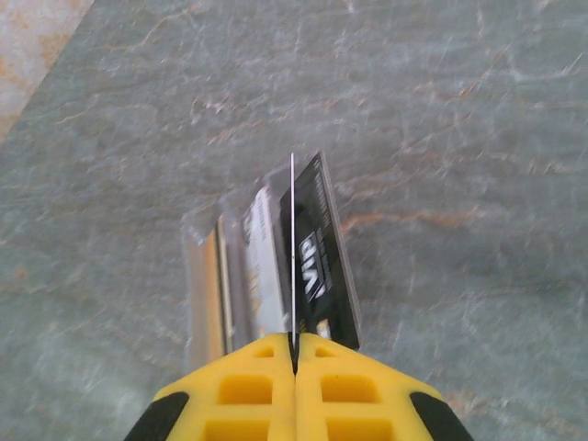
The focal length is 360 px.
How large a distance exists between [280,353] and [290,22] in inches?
12.24

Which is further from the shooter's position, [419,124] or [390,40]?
[390,40]

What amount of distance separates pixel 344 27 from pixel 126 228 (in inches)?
9.73

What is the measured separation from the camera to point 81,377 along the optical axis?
0.27 meters

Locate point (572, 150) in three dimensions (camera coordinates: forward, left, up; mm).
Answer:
(197, -153, 37)

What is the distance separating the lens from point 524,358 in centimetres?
17.4

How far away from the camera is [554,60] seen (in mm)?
218

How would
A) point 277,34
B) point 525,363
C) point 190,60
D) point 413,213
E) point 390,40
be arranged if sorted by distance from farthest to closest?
1. point 190,60
2. point 277,34
3. point 390,40
4. point 413,213
5. point 525,363

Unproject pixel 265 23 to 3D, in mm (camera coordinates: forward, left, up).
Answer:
(327, 30, 178)

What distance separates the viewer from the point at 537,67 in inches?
8.67

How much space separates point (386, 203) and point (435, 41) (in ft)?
0.41

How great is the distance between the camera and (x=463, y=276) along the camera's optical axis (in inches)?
7.75

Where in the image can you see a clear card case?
[207, 277]

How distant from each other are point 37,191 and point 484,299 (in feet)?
1.38

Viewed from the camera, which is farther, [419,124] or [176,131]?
[176,131]

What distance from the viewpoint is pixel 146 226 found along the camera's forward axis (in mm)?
298

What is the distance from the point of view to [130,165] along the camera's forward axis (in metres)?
0.33

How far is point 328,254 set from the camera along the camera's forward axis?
6.50 inches
